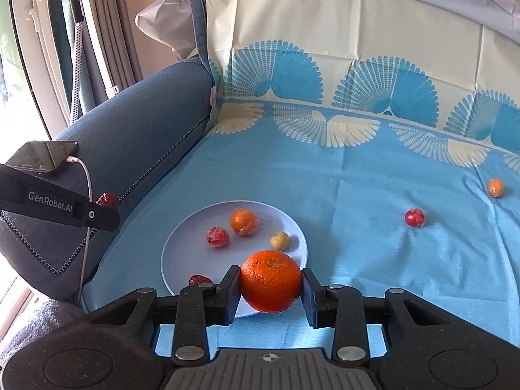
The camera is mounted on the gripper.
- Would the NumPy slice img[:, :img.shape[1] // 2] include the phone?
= yes
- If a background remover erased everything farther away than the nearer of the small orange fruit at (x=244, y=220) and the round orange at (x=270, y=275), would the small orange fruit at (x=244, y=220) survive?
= no
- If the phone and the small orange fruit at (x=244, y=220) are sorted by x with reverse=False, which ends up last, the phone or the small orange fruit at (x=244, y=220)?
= the small orange fruit
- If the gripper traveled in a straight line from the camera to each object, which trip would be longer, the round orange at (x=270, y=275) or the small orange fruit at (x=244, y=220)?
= the small orange fruit
